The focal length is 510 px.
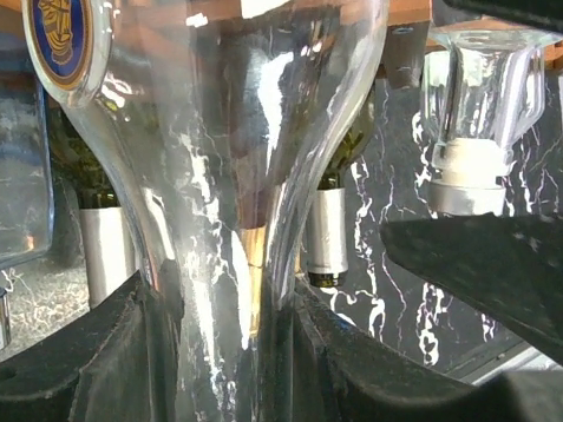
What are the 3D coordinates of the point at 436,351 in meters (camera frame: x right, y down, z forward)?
(0.165, 0.152, 0.567)

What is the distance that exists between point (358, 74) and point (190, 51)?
36mm

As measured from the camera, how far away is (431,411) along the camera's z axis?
0.044 meters

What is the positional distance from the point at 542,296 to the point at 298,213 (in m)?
0.091

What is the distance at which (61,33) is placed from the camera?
0.098 meters

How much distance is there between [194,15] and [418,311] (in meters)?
0.502

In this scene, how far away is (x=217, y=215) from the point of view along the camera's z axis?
104 millimetres

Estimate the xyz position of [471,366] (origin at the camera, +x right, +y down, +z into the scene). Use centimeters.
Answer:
(21.6, 17.8, 60.7)

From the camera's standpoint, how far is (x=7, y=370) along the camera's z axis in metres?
0.071

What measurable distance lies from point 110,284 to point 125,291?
0.167m

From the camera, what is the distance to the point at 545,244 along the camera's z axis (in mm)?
172

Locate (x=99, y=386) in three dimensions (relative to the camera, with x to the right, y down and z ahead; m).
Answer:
(-0.026, 0.025, 0.071)

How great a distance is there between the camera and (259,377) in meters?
0.110

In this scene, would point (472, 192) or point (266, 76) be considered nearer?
point (266, 76)

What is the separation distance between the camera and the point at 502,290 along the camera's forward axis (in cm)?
16.2

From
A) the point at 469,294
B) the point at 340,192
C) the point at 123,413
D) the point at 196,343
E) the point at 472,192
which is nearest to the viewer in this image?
the point at 123,413

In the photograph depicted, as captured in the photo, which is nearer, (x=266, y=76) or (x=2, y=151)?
(x=266, y=76)

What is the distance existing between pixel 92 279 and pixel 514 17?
0.781 ft

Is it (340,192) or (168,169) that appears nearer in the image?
(168,169)

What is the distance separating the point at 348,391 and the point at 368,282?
1.466 ft

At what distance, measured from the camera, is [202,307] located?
0.108 meters

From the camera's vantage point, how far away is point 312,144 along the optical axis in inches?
4.29

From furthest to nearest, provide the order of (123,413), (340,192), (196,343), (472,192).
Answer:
(340,192) > (472,192) > (196,343) > (123,413)
